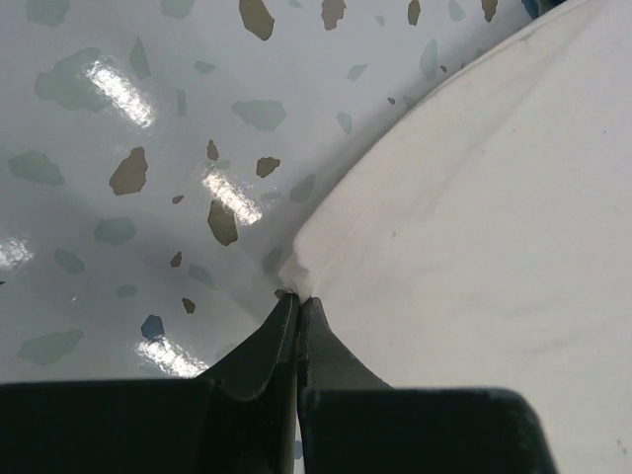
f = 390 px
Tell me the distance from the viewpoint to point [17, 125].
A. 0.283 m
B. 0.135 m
B. 0.135 m
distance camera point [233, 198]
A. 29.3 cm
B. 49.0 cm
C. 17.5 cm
C. 17.5 cm
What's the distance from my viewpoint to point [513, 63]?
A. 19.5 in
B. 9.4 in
B. 9.4 in
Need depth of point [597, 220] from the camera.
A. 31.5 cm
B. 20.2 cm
A. 31.5 cm
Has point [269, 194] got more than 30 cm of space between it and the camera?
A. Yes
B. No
B. No
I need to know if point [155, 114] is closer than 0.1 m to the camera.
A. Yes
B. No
B. No
